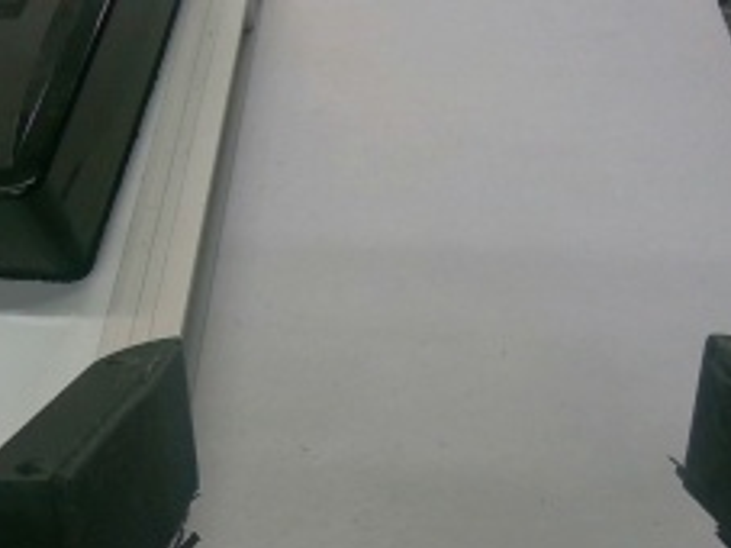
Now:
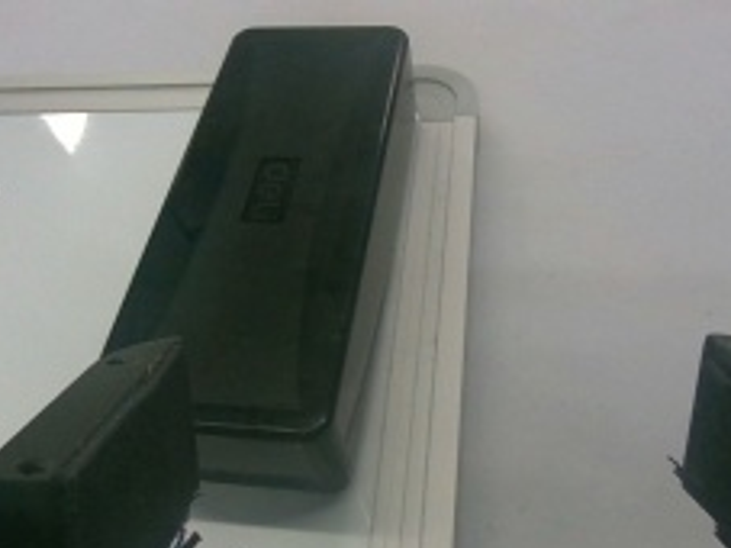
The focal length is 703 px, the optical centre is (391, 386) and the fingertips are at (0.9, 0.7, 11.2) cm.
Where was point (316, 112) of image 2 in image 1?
out of view
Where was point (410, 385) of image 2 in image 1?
[154, 185]
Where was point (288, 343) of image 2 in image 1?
[4, 114]
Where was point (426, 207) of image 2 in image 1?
[193, 37]
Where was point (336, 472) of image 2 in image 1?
[63, 249]
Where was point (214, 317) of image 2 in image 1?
out of view
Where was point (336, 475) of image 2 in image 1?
[64, 254]
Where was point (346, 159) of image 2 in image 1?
out of view
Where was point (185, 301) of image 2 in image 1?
out of view
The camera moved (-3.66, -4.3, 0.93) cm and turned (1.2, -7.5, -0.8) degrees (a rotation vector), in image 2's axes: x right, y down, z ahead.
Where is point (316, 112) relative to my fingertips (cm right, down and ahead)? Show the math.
In image 1: out of view, so can't triangulate
Depth ≈ 17.4 cm
Right of the camera = (x - centre x) × depth / focal length = (316 - 391) × 17.4 / 703 = -1.9 cm
Down from the camera = (y - centre y) × depth / focal length = (112 - 386) × 17.4 / 703 = -6.8 cm
Offset = (right, down, depth) - fingertips = (-1.9, -6.8, 17.4) - (0.9, 0.7, 11.2) = (-2.8, -7.5, 6.2) cm
If I closed now, would that point be between the fingertips? no
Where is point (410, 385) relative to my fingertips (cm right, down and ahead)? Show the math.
In image 1: (154, 185)
Lens distortion: small
With the camera's turn undone = (154, 185) rotated by (-1.2, 7.5, 0.8) degrees = (256, 205)
Disparity in y = 205 - 385 = -180 px
Pixels from centre = 205 - 386 = -181 px
Depth = (focal length × move down - pixels from centre × move ahead) / disparity = (703 × (-4.3) - (-181) × 0.93) / (-180) = (-3022.9 - (-168.33)) / (-180) = -2854.57 / (-180) = 15.9 cm
Right of the camera = (x - centre x) × depth / focal length = (410 - 391) × 15.9 / 703 = 0.4 cm
Down from the camera = (y - centre y) × depth / focal length = (385 - 386) × 15.9 / 703 = 0.0 cm
Offset = (right, down, depth) - fingertips = (0.4, 0.0, 15.9) - (0.9, 0.7, 11.2) = (-0.5, -0.7, 4.7) cm
If I closed now, would that point be between the fingertips? no
